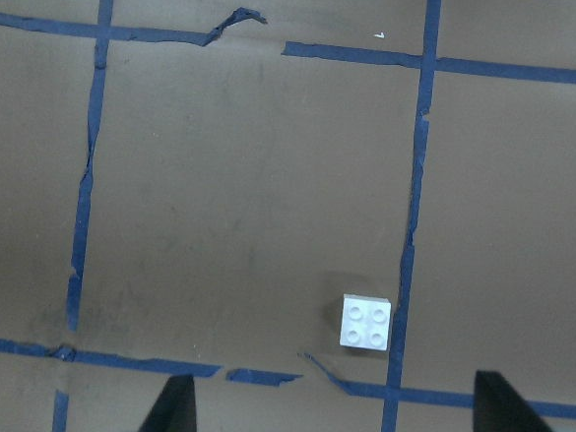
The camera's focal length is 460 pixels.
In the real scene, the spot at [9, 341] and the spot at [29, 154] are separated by 14 centimetres, point to point.
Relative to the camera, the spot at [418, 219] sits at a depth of 33 centimetres.
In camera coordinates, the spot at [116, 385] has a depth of 33 centimetres.
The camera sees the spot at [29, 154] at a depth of 34 centimetres.
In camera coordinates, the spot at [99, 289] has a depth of 34 centimetres.
